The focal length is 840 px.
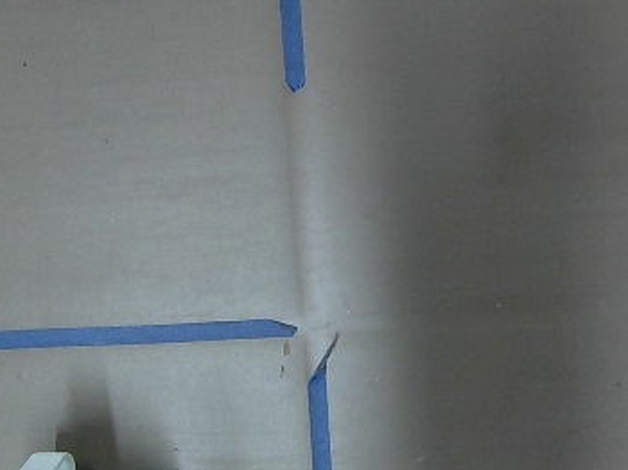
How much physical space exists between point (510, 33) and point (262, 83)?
0.402 ft

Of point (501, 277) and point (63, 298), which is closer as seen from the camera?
point (501, 277)

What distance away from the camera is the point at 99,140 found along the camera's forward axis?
42.8 centimetres

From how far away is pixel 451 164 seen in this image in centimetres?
41.0

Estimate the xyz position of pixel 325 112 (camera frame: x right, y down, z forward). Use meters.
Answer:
(0.006, -0.061, 0.413)

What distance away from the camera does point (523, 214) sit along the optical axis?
41.0 centimetres

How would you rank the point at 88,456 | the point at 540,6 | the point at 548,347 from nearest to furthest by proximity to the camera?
the point at 540,6 < the point at 548,347 < the point at 88,456

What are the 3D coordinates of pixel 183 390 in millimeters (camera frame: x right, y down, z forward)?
(-68, 81, 446)

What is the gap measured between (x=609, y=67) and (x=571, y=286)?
0.109 m

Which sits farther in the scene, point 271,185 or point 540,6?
point 271,185

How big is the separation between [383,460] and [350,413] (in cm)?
3.0

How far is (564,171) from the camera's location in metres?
0.404

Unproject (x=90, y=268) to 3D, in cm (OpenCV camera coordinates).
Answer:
(-11.5, 1.7, 44.0)

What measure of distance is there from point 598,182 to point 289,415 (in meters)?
0.197

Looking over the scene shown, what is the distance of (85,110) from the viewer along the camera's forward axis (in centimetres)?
42.6

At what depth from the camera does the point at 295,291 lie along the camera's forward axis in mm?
430

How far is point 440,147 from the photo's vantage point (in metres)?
0.409

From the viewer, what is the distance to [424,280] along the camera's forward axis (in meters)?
0.421

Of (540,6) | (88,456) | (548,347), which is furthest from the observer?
(88,456)

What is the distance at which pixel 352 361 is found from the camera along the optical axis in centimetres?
43.3

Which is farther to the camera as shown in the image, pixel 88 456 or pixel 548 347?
pixel 88 456

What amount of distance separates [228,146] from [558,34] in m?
0.170

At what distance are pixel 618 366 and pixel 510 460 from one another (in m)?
0.074
